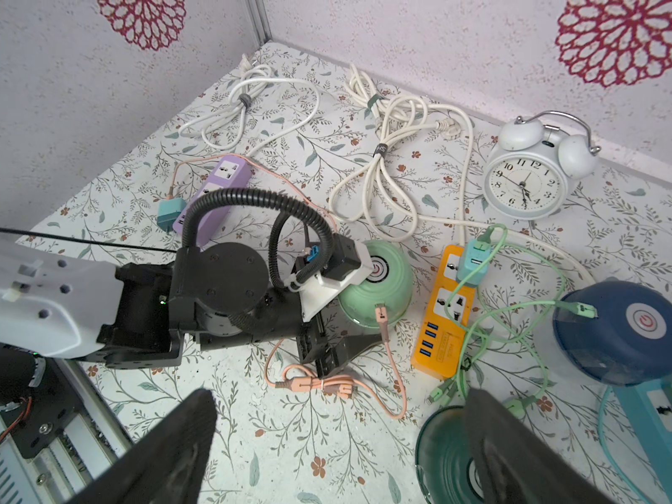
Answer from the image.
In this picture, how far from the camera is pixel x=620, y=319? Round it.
approx. 10 in

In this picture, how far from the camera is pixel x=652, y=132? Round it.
approx. 17 in

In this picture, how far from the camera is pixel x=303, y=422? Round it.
approx. 13 in

